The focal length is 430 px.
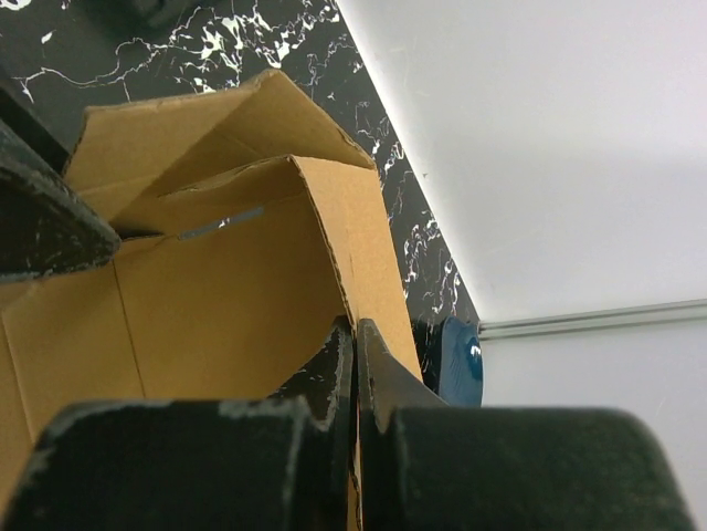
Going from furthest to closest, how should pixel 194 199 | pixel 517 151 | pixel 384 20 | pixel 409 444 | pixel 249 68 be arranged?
pixel 517 151 > pixel 384 20 > pixel 249 68 > pixel 194 199 > pixel 409 444

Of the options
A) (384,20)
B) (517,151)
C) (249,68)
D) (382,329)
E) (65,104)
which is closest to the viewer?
(382,329)

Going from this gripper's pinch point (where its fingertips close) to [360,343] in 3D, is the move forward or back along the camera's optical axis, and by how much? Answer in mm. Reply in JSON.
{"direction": "back", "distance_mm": 34}

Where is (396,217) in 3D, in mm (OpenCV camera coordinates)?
(53, -73, 603)

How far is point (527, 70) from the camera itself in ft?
1.862

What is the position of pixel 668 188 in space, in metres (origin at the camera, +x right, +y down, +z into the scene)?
(0.441, -0.116, 0.607)

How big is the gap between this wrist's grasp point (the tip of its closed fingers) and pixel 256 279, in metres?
0.072

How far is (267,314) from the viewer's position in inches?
7.93

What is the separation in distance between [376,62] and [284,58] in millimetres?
217

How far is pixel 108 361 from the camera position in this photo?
0.720 feet

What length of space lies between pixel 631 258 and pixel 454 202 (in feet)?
0.976

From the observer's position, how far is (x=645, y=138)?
57.5 centimetres

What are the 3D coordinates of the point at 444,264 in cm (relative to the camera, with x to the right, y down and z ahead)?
(14.5, -0.9, 72.8)

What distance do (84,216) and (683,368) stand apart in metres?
0.796

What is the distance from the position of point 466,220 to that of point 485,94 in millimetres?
216

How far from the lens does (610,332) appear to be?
29.76 inches

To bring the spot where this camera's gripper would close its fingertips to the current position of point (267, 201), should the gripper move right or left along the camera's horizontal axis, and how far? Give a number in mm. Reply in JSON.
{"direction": "left", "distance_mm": 39}

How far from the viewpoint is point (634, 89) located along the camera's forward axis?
542 mm

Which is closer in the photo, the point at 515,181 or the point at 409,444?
the point at 409,444

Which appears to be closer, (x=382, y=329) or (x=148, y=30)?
(x=382, y=329)

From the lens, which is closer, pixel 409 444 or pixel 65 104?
pixel 409 444

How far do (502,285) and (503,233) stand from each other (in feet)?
0.400

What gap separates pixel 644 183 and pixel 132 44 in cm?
64.9

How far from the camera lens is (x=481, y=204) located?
2.359 ft

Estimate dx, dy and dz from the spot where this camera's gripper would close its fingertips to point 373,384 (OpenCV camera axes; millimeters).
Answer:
(5, 4, -62)

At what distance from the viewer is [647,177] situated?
606 millimetres

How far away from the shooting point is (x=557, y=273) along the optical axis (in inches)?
29.95
